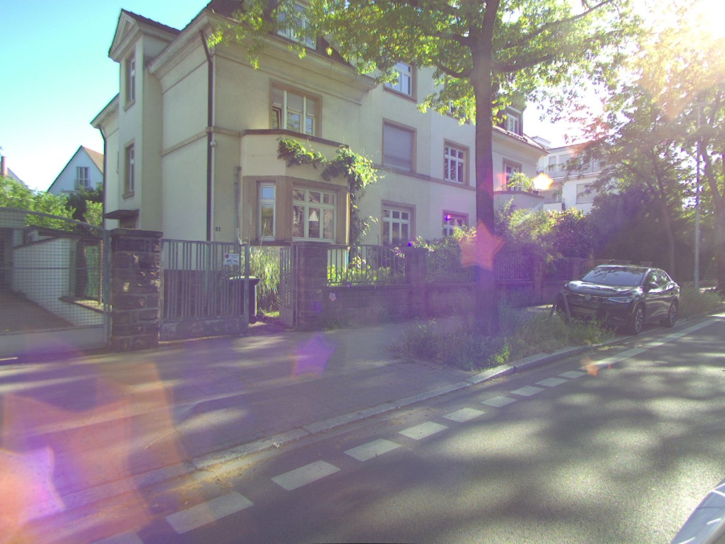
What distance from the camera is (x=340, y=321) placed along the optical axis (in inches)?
389

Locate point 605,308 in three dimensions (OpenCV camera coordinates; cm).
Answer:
(571, 82, 1054)

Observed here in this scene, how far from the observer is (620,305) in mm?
10533

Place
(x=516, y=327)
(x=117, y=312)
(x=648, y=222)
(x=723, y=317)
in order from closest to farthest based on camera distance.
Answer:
(x=117, y=312)
(x=516, y=327)
(x=723, y=317)
(x=648, y=222)

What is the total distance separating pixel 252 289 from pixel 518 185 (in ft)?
57.0

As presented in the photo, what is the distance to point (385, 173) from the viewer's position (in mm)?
17924

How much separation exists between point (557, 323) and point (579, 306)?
672 millimetres

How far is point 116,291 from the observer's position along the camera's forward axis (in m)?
6.95

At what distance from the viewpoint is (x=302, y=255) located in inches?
365

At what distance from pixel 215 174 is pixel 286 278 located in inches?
197

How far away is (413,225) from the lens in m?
19.2

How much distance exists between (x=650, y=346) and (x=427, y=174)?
40.3 ft

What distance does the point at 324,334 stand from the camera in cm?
865

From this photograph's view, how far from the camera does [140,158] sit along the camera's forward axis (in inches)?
625

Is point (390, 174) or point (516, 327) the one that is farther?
point (390, 174)

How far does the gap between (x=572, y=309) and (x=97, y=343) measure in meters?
10.2

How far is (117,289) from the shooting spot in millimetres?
6900

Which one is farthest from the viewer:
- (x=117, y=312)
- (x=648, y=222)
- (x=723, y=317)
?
(x=648, y=222)

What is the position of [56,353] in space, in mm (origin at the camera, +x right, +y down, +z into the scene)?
(-4471, 1149, 6621)

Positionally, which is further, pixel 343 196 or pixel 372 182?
pixel 372 182

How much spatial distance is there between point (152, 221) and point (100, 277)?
8.29 meters

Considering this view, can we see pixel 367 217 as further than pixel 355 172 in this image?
Yes

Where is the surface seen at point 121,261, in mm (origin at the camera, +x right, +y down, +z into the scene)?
(-3683, -160, 6881)
